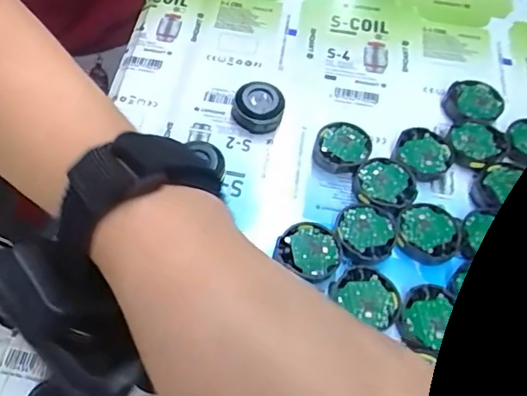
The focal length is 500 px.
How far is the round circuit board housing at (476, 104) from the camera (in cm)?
29.4
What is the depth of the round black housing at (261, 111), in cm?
29.3
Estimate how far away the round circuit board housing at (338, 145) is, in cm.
27.9
